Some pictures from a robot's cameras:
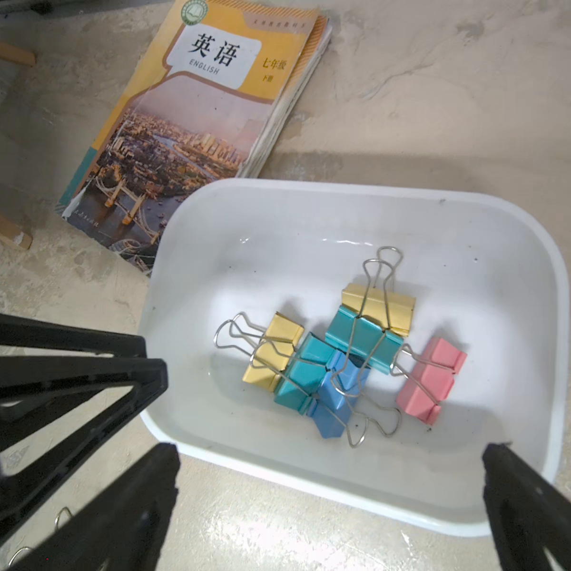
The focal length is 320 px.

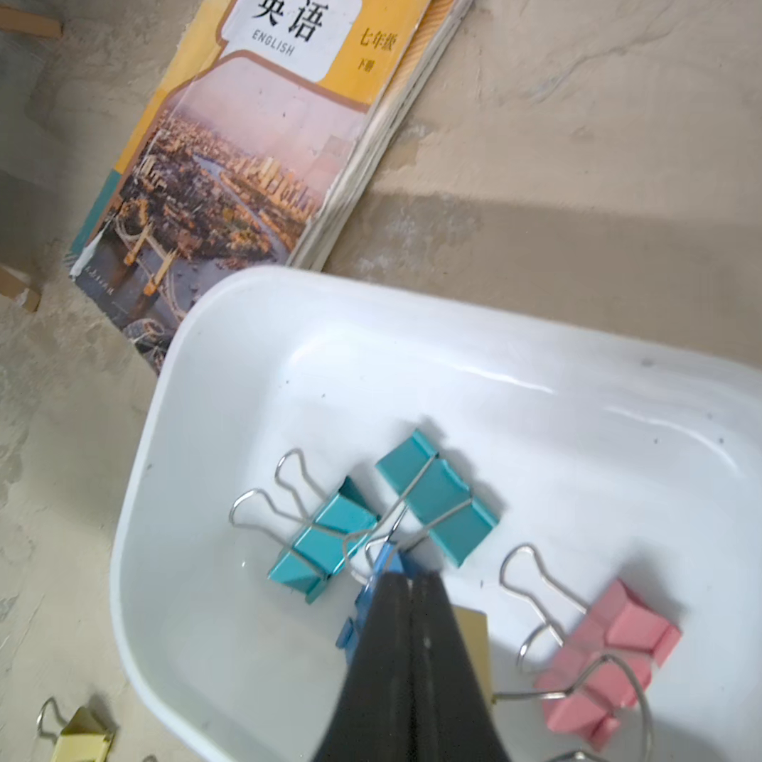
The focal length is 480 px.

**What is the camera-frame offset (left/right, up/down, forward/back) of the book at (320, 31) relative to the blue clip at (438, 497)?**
Left: 6.4 centimeters, up: 22.7 centimeters, forward: 6.8 centimeters

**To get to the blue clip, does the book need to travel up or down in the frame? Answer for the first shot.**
Down

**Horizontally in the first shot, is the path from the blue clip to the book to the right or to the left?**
Left

